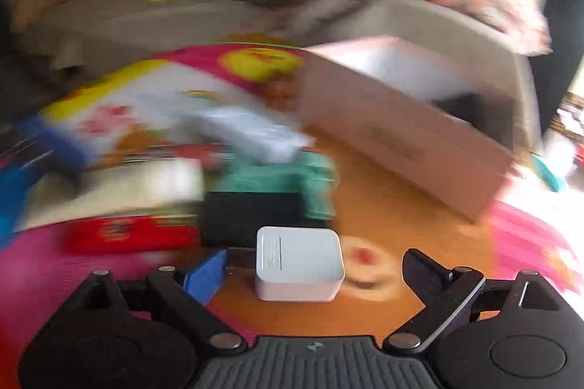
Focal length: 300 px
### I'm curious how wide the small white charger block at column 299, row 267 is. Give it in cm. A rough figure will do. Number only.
4

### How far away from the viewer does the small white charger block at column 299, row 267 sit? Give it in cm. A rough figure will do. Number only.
12

